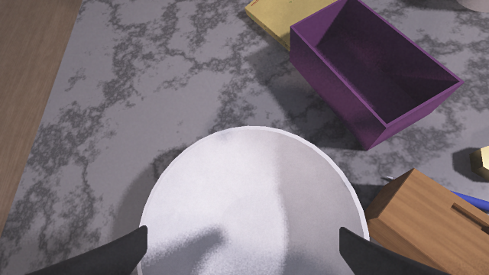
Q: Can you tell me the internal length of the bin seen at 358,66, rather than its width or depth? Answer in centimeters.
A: about 12.2 cm
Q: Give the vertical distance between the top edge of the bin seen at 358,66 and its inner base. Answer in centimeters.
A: about 4.6 cm
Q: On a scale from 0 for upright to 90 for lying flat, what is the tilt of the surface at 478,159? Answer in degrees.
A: about 2 degrees
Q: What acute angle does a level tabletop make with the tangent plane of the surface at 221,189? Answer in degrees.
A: about 36 degrees
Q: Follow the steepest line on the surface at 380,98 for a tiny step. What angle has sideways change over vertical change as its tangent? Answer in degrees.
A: about 90 degrees
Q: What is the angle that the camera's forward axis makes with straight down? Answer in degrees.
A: about 25 degrees
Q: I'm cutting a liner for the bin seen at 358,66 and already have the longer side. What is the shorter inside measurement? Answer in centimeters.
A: about 6.4 cm
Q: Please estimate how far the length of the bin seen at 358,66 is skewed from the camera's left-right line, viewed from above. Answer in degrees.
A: about 62 degrees
